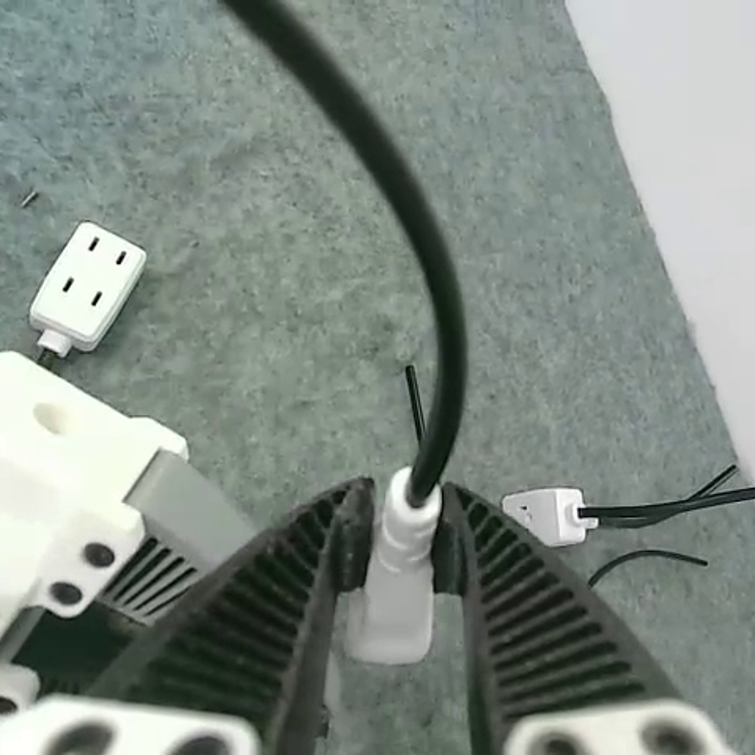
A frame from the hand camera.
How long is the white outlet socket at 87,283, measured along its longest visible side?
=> 0.058 m
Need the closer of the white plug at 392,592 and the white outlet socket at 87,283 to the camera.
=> the white plug
